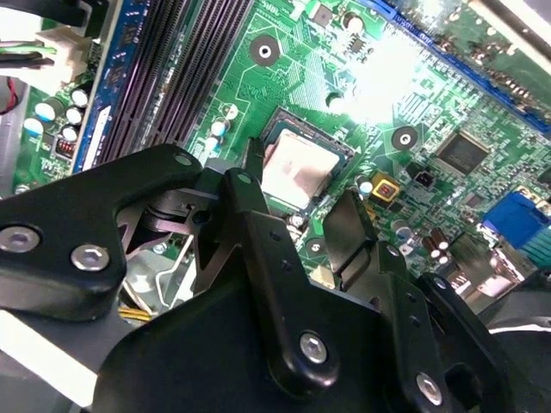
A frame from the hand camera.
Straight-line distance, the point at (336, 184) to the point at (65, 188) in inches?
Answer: Somewhere around 4.9 inches.
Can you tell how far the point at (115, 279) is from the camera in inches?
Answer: About 2.5 inches from the camera.
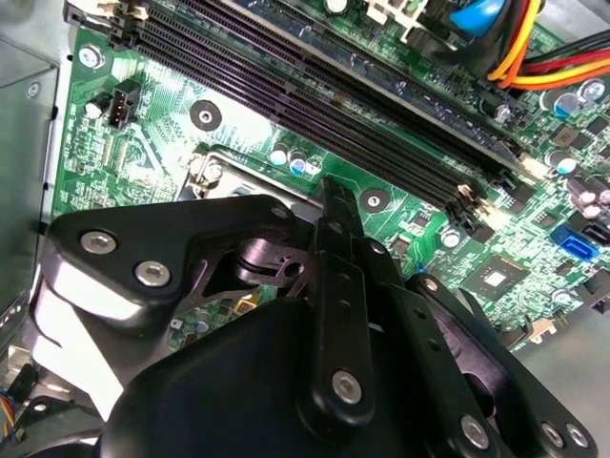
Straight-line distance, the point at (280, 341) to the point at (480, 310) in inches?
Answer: Somewhere around 4.2 inches.
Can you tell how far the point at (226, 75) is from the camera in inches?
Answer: About 5.0 inches from the camera.
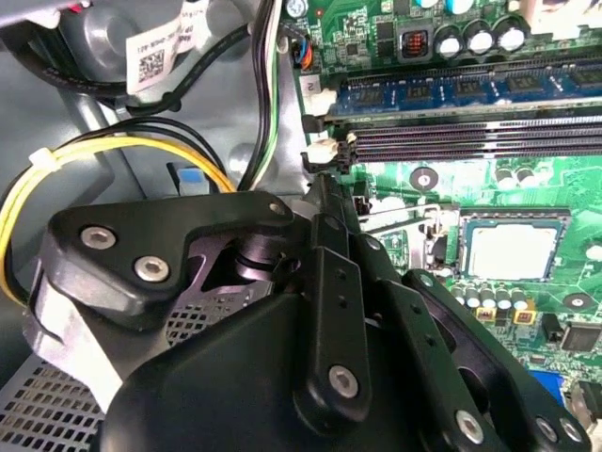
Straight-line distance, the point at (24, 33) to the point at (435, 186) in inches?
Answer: Somewhere around 5.9 inches.
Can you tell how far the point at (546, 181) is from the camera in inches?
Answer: About 5.9 inches from the camera.
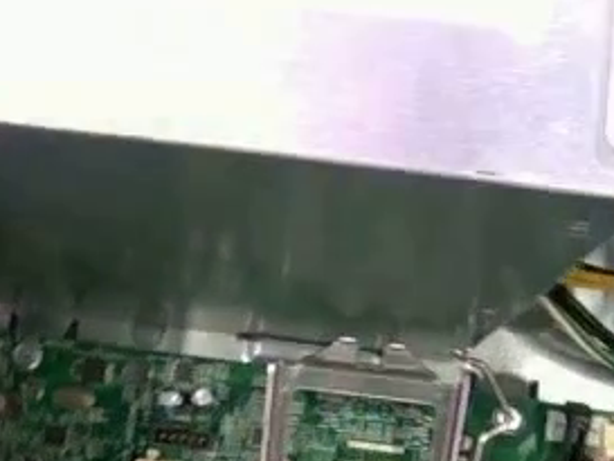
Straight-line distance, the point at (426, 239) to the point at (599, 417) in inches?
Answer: Somewhere around 4.7 inches.
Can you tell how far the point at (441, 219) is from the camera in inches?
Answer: About 4.8 inches from the camera.
